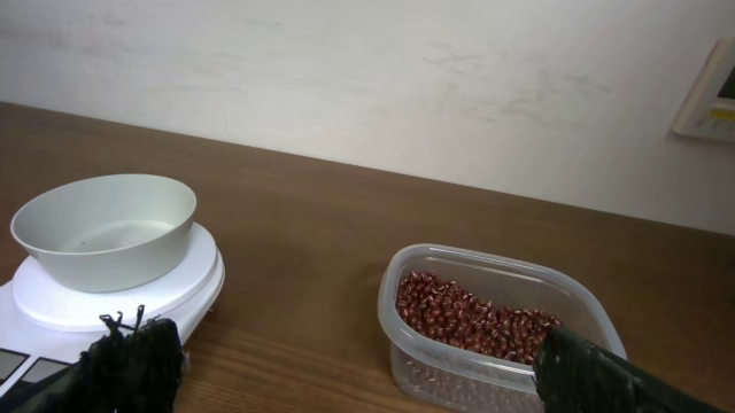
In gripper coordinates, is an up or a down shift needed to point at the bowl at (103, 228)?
In the gripper's own frame, pointing straight at the bowl at (103, 228) requires the gripper to move down.
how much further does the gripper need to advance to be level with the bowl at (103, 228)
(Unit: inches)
About 8.6 in.
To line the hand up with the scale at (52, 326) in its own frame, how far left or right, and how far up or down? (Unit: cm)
The gripper should go 21.3 cm left and 10.8 cm down.
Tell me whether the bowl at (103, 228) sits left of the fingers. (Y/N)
Y
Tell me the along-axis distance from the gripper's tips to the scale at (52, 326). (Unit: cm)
Close to 12.1 cm.
